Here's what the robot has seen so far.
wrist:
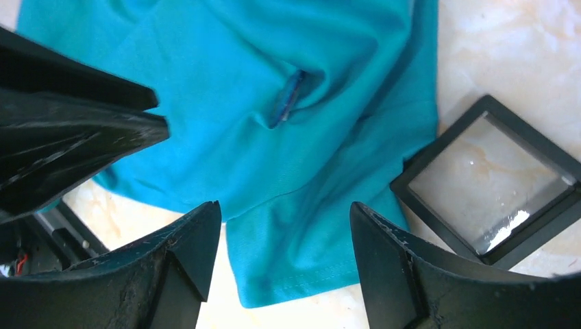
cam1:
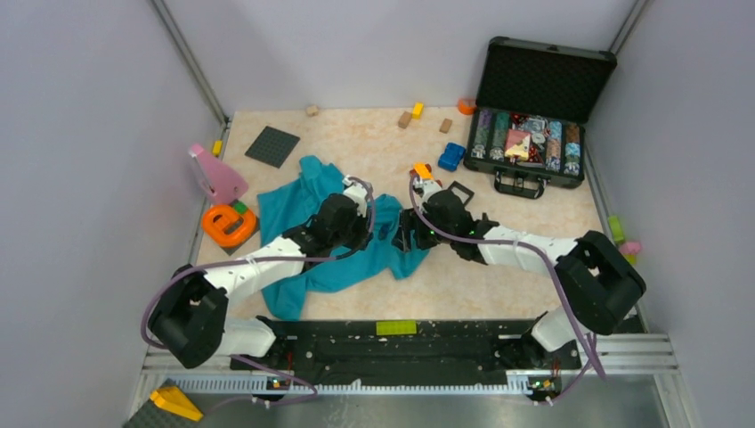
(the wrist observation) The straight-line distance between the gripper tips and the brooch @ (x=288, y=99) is 8.5 centimetres.
